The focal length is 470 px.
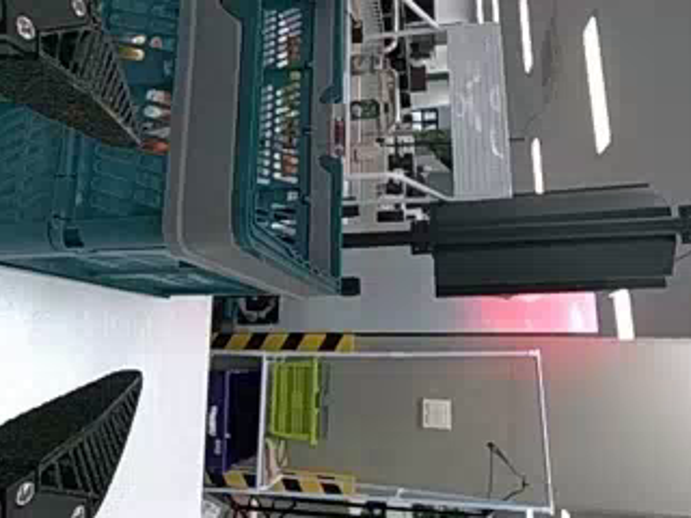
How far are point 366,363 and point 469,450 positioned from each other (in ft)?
1.906

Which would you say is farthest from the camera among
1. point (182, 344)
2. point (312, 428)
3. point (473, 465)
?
point (473, 465)

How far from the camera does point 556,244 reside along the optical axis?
1489 millimetres

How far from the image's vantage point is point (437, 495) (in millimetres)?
1907

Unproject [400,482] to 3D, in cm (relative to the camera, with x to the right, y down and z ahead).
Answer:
(24.1, 98.9, 208.4)

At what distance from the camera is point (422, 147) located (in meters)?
7.376

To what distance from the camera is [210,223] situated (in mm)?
292

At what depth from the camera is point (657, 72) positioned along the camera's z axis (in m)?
3.414

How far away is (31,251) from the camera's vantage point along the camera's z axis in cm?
32.6

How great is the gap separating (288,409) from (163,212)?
1754mm

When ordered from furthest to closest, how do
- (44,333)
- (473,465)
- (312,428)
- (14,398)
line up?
(473,465)
(312,428)
(44,333)
(14,398)

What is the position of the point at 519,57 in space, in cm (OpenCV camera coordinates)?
(187.2, -218.6, 512.2)

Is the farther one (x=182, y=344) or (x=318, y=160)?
(x=182, y=344)

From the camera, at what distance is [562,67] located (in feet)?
14.547

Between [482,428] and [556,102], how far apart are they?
144.69 inches

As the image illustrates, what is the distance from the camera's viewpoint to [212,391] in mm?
1750

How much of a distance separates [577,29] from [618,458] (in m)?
3.736

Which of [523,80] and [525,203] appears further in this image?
[523,80]

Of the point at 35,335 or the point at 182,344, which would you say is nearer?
the point at 35,335

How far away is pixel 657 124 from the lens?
339.7cm

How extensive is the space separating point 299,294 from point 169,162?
26.5 cm

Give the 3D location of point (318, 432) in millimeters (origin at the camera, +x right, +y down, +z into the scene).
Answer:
(-115, 722, 1943)

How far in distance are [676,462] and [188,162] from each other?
7.658 feet
